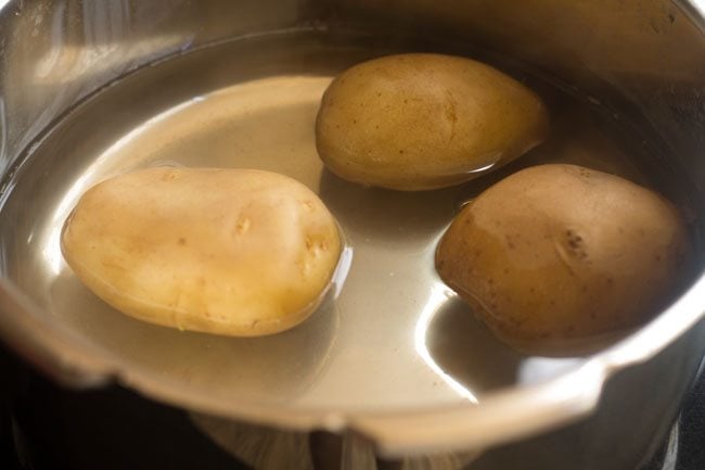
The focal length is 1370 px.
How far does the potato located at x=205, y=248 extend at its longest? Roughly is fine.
0.09 m
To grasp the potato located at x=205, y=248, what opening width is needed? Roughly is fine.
0.05 m
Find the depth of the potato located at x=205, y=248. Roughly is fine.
0.45 m
